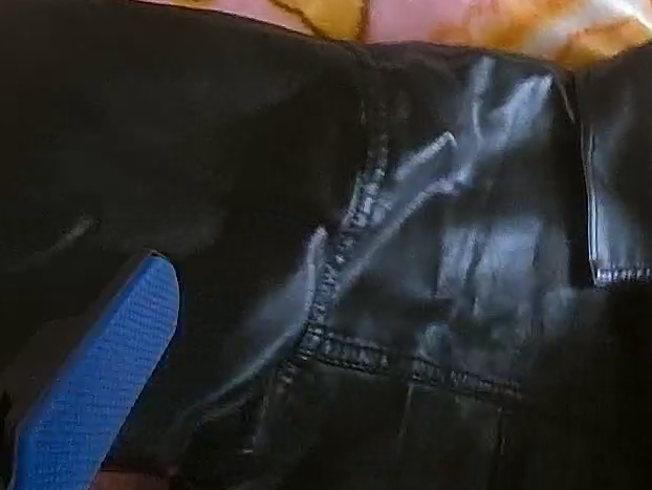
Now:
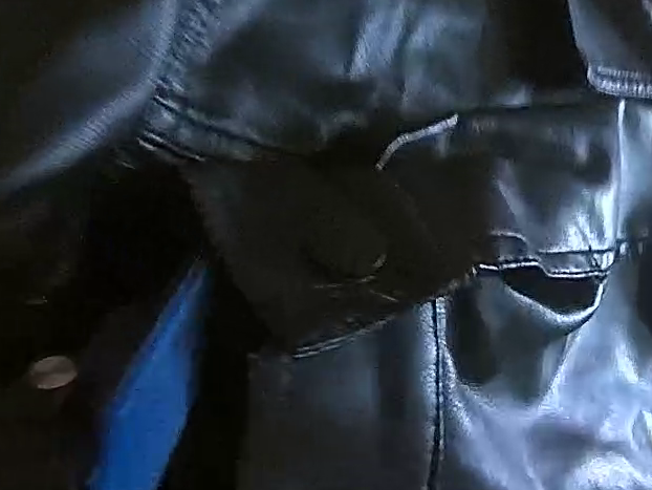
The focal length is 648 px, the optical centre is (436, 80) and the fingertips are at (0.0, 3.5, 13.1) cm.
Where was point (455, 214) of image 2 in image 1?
[514, 386]
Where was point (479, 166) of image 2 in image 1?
[533, 351]
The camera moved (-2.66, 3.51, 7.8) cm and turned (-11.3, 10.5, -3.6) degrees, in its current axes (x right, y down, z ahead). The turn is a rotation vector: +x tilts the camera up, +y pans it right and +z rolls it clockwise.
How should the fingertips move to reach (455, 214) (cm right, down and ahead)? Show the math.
In image 1: (514, 386)
Lens distortion: too large to triangulate
Estimated depth ~ 16.1 cm
Right of the camera = (x - centre x) * depth / focal length = (455 - 436) * 16.1 / 648 = 0.5 cm
Down from the camera = (y - centre y) * depth / focal length = (214 - 80) * 16.1 / 648 = 3.3 cm
Offset = (right, down, depth) - fingertips = (0.5, 3.3, 16.1) - (0.0, 3.5, 13.1) = (0.5, -0.2, 3.0) cm
Is that point where the fingertips would close? no
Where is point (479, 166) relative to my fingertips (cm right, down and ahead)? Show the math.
In image 1: (533, 351)
Lens distortion: too large to triangulate
Estimated depth ~ 17.7 cm
Right of the camera = (x - centre x) * depth / focal length = (479 - 436) * 17.7 / 648 = 1.2 cm
Down from the camera = (y - centre y) * depth / focal length = (166 - 80) * 17.7 / 648 = 2.3 cm
Offset = (right, down, depth) - fingertips = (1.2, 2.3, 17.7) - (0.0, 3.5, 13.1) = (1.2, -1.2, 4.6) cm
Is that point where the fingertips would close? no
